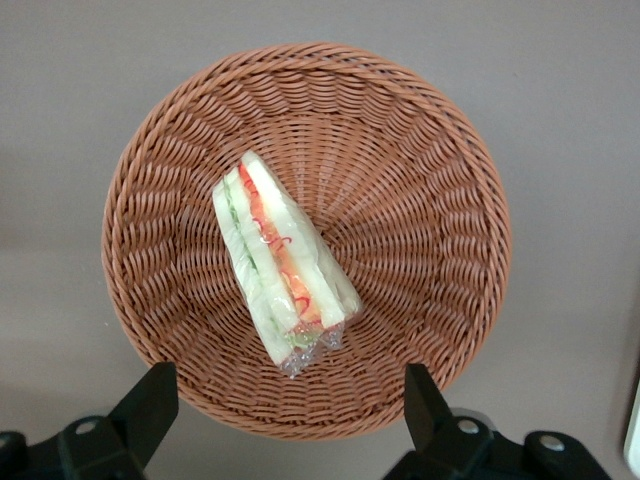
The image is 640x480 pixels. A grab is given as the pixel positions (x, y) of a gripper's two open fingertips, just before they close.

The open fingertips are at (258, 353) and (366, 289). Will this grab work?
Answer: Yes

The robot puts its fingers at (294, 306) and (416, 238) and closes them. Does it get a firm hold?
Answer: No

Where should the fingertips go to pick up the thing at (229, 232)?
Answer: [[251, 349], [334, 238]]

